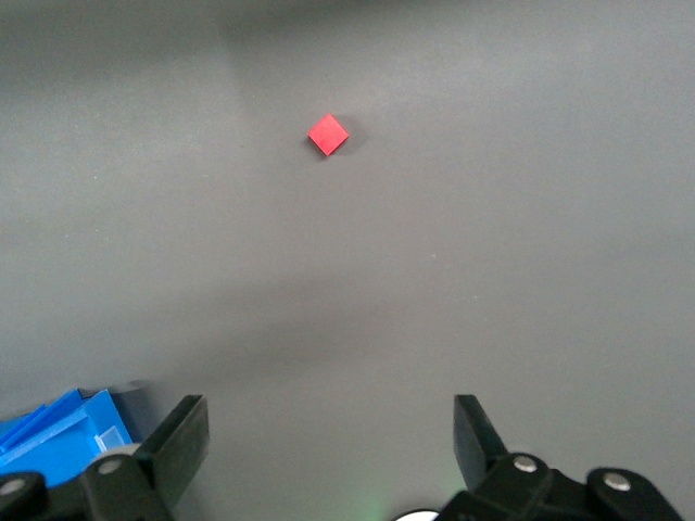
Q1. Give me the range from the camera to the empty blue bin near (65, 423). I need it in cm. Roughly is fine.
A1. I'd estimate 53 centimetres.

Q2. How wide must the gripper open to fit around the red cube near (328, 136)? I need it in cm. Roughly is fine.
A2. It's about 4 centimetres across.

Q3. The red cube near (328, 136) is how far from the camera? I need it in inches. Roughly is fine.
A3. Maybe 20 inches.

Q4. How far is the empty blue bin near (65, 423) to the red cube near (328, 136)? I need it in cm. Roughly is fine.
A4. About 49 centimetres apart.

